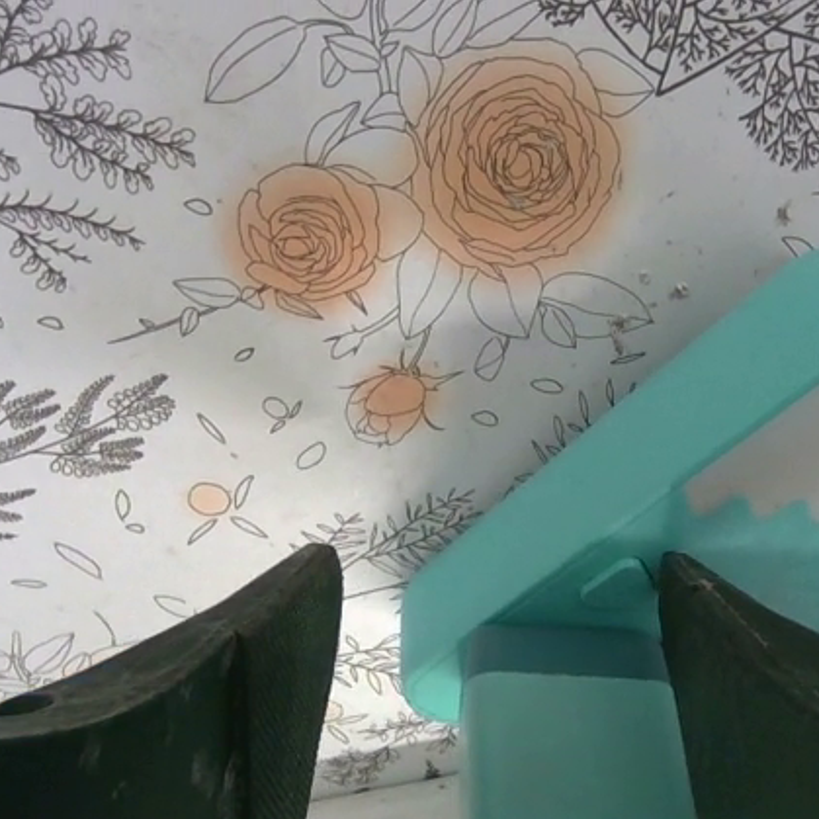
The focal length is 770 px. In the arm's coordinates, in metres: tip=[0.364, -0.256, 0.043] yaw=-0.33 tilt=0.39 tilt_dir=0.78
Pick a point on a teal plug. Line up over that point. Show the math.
Teal plug: pixel (579, 802)
Where the gripper would land: (471, 470)
Gap right in the picture ~ 0.008 m
Gap up in the picture ~ -0.023 m
Picture right, in the arm's axes = (cos(yaw), sin(yaw)) = (cos(-0.33), sin(-0.33)) = (0.946, -0.324)
Picture up, in the arm's axes = (-sin(yaw), cos(yaw)) = (0.324, 0.946)
Move = gap right * picture right + gap up * picture up = 0.008 * (0.946, -0.324) + (-0.023) * (0.324, 0.946) = (0.000, -0.024) m
New position = tip + move = (0.364, -0.256) + (0.000, -0.024) = (0.364, -0.280) m
Distance to move = sqrt(0.000**2 + (-0.024)**2) = 0.024 m
Already lined up (within 0.02 m)? 0.024 >= 0.02, so no
